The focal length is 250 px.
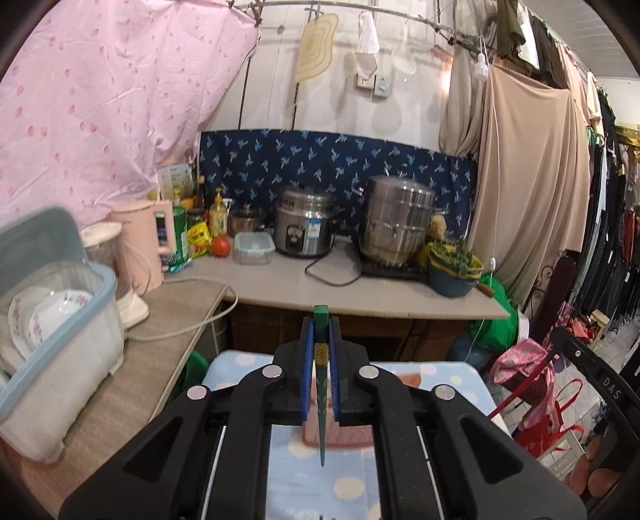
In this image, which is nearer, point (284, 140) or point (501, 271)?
point (284, 140)

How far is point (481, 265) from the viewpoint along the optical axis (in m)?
0.83

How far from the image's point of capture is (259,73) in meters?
0.99

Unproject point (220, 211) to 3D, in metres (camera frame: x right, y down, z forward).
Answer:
(-0.437, -0.211, 1.001)

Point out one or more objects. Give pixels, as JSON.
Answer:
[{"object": "green chopstick", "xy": [321, 384]}]

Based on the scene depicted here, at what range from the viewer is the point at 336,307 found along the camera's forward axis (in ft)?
2.34

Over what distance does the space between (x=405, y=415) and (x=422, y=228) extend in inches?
35.60

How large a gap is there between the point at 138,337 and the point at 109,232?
0.24 meters

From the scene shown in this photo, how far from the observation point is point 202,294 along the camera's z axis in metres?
0.62

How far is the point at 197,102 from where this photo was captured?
801mm

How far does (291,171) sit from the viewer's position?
1116 millimetres

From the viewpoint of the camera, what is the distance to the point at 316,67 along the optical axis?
0.79m

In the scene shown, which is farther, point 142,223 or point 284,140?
point 284,140

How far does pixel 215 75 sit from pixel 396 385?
4.187 ft

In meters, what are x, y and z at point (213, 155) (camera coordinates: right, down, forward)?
(-0.539, -0.522, 1.077)

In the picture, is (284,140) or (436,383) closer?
(436,383)

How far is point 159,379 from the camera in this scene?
34.5 centimetres

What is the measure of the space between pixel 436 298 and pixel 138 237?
977 millimetres
